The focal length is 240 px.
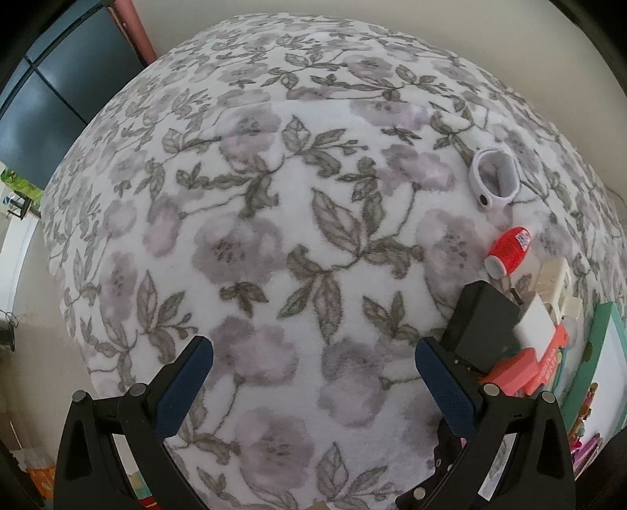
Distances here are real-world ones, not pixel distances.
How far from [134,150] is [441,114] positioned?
363 millimetres

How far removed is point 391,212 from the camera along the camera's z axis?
0.171m

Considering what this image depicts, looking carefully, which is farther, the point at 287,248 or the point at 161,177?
the point at 161,177

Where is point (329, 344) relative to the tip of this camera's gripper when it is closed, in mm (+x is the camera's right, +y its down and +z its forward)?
(11, 14, 22)

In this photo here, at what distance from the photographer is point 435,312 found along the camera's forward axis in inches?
5.96

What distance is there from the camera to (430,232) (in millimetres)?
165

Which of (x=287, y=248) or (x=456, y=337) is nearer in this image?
(x=456, y=337)

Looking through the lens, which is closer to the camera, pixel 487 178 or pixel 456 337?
pixel 456 337

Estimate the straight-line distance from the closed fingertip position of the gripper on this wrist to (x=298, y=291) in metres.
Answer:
0.038

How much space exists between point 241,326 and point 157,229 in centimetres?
12.2

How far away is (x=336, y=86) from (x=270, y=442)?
1.116ft

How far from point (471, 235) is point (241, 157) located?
20.7cm

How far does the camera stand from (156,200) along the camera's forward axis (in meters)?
0.194

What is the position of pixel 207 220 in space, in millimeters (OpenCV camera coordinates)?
(-86, -40, 182)

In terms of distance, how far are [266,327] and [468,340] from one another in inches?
5.22

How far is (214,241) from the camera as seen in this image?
0.579 feet

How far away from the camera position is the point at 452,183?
0.568 feet

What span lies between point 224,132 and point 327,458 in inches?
11.75

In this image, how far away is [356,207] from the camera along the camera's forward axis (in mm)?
174

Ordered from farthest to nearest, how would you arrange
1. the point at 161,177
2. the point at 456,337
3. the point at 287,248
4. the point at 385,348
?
the point at 161,177 → the point at 287,248 → the point at 385,348 → the point at 456,337

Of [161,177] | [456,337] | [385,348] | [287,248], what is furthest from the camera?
[161,177]

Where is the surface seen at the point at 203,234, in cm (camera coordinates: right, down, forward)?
(-8.7, -2.8, 17.9)

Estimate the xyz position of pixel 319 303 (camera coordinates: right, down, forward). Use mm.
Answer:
(5, 23, 159)

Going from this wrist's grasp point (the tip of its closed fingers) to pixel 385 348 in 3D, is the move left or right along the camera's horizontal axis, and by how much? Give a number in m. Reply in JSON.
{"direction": "right", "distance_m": 0.049}

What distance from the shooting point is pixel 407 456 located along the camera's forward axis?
12.7 cm

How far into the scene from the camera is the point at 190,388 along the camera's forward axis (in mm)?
81

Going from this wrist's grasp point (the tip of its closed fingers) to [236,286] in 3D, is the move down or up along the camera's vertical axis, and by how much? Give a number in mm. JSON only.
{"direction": "up", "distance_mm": 23}
